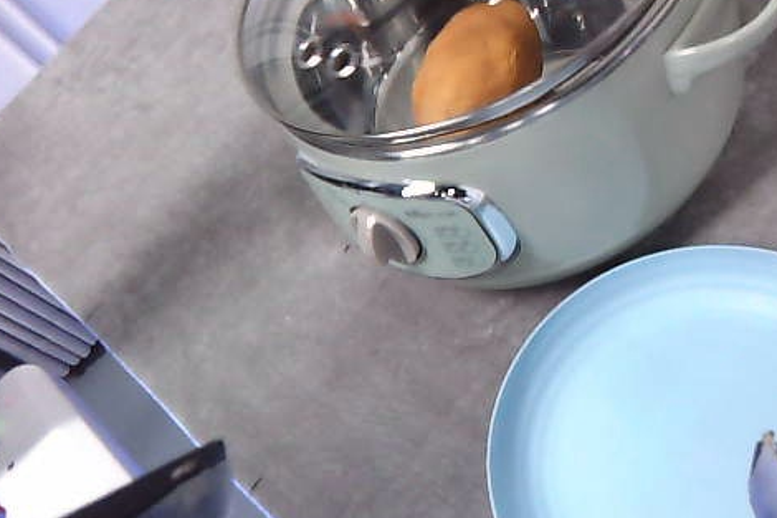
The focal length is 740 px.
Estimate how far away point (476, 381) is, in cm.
41.4
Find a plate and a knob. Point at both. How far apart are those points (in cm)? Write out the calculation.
Plate: at (640, 394), depth ≈ 37.3 cm
Knob: at (387, 240), depth ≈ 36.5 cm
Difference across the image ≈ 14.7 cm
Depth difference = 37.3 - 36.5 = 0.8 cm
Distance = √(difference across the image² + depth difference²) = √(14.7² + 0.8²) = 14.7 cm
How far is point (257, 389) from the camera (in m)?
0.465
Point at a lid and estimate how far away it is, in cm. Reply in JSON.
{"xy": [346, 5], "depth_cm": 42.3}
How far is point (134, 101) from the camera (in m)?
0.659
